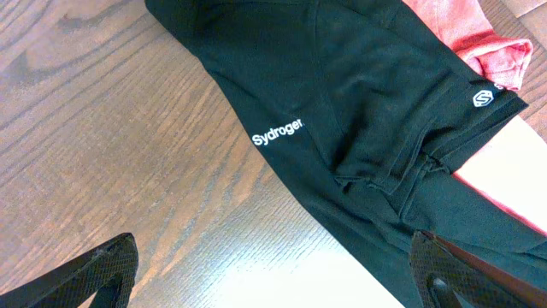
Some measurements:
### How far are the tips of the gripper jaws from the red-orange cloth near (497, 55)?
Roughly 13.2 in.

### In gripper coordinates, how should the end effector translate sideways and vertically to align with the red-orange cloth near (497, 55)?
The alignment correction needed for the red-orange cloth near (497, 55) in the gripper frame is 9.3 in right and 1.8 in up.

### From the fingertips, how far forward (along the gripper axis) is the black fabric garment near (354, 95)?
The black fabric garment near (354, 95) is 8.8 in ahead.

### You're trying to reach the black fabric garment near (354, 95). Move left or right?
Going by the photo, right.

